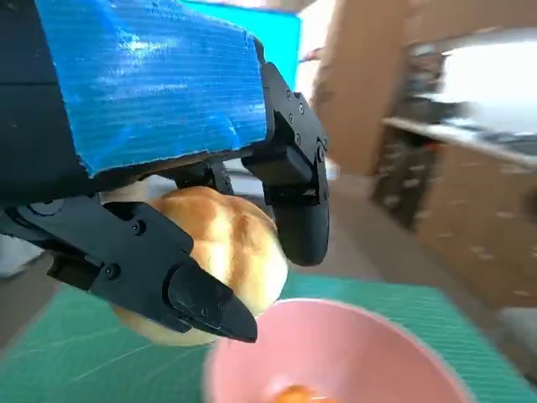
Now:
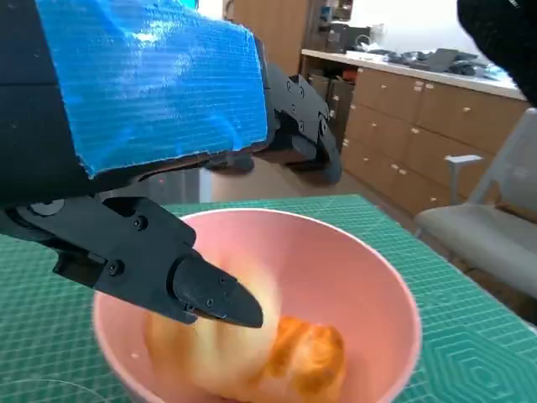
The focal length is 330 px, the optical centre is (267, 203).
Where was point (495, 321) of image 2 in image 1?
out of view
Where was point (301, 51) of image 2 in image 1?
[381, 120]
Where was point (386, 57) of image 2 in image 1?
[475, 135]
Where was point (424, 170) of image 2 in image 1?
[514, 258]
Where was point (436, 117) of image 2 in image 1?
[531, 202]
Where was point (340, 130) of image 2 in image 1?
[418, 202]
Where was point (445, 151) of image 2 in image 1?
out of view
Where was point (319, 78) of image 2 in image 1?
[402, 147]
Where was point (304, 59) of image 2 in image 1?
[386, 128]
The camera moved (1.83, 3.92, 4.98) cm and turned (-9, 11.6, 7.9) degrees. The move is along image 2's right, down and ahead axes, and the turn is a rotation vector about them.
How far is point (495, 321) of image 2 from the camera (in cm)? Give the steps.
Same point in image 1: out of view, so can't triangulate
Depth by eye: about 33.7 cm
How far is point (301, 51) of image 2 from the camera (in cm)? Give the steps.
Same point in image 1: (381, 120)
Lens distortion: small
With the camera's turn undone = (381, 120) rotated by (9, -11.6, -7.9) degrees = (299, 57)
Parallax in y = 57 - 51 = 6 px, too small to triangulate
Depth by eye: about 336.1 cm
